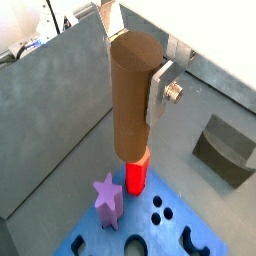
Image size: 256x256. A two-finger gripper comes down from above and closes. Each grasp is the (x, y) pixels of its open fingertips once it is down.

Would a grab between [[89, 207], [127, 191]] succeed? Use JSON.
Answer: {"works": true}

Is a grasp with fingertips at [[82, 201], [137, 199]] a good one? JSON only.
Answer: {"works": true}

